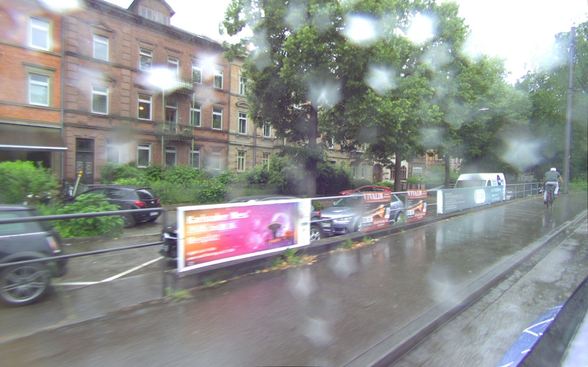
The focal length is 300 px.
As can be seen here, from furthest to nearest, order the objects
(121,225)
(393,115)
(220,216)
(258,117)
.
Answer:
(258,117) > (393,115) > (121,225) > (220,216)

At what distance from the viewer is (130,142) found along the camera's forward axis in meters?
23.0

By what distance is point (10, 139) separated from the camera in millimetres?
17020

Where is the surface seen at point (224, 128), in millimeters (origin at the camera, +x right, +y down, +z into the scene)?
(-6077, -4658, 28342)

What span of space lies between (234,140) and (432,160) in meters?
45.0

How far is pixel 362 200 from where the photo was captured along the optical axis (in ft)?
21.4

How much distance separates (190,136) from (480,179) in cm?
2162

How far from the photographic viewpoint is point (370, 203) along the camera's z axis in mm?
6683

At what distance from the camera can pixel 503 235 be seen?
682cm

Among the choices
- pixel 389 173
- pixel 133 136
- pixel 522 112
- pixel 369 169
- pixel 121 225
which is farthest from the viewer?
pixel 389 173

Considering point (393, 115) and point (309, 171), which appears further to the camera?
point (309, 171)

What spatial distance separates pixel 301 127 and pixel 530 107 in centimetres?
2605

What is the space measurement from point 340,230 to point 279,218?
4.97 metres

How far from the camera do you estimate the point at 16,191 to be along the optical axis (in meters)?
9.00

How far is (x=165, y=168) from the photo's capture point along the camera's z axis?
84.2 ft

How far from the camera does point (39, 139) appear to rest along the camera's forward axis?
18.0 metres

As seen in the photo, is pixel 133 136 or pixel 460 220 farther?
pixel 133 136

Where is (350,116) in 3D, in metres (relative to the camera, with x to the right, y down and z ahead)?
(2.75, -2.76, 13.85)

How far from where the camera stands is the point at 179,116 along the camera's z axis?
25.4m

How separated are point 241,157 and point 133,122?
10046 mm

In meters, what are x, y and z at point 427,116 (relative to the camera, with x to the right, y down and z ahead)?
(6.98, -3.11, 15.47)

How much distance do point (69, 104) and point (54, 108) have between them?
852 mm
